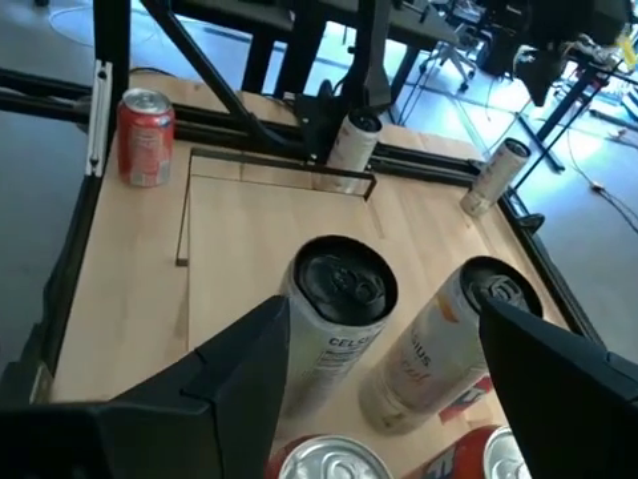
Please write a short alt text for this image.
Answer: Red and white drink cans on a wooden table, seen from a robot gripper's camera.
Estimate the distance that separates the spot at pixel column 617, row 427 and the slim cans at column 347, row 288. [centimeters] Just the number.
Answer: 15.3
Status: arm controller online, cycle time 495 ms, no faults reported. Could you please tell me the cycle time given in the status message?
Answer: The cycle time is 495 ms.
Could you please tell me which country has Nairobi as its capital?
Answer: Nairobi is the capital of Kenya.
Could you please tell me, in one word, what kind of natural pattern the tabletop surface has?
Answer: Woodgrain
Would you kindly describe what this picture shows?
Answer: A view past dark gripper fingers shows several white and red drink cans standing on a light wooden table with a black frame around it.
